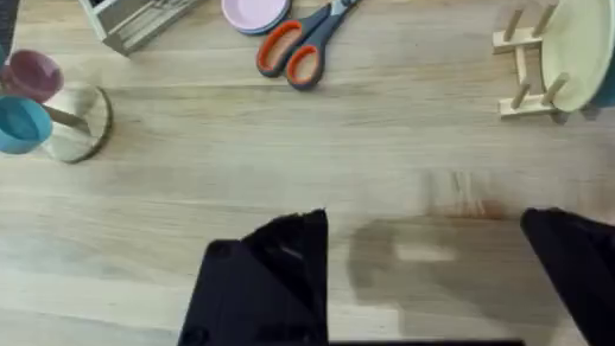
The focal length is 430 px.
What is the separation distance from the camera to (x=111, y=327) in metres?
0.48

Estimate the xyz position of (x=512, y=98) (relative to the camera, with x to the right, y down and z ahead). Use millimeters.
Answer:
(192, -70, 400)

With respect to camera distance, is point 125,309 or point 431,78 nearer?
point 431,78

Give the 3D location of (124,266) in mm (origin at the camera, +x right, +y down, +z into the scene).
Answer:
(-206, 105, 494)

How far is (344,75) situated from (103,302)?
1.211 ft

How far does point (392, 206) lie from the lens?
425 mm

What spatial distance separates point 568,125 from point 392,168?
0.548 feet

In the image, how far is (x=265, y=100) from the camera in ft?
1.59

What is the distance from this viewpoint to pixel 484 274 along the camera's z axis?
39.1cm

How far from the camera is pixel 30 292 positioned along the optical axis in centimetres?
52.1

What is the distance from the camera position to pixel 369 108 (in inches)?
17.75

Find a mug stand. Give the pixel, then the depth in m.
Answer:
[67,119], 0.521 m

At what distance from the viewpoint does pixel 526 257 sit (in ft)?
1.26

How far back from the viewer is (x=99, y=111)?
0.53 meters

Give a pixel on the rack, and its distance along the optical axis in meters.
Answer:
[533,83], 0.402 meters

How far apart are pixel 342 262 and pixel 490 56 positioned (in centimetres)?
25.3

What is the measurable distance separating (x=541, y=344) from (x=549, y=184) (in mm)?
144

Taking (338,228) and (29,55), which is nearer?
(338,228)

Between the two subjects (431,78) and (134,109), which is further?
(134,109)
